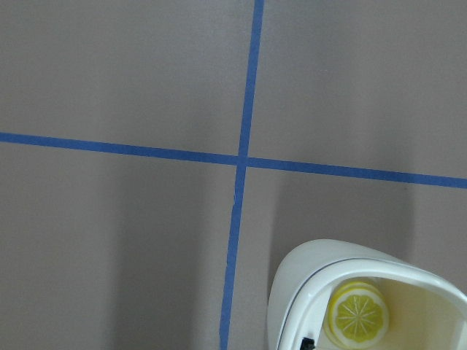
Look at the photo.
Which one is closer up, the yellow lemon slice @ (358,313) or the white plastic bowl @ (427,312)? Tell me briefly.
the white plastic bowl
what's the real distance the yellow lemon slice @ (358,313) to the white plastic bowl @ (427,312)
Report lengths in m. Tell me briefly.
Best guess: 0.071 metres.
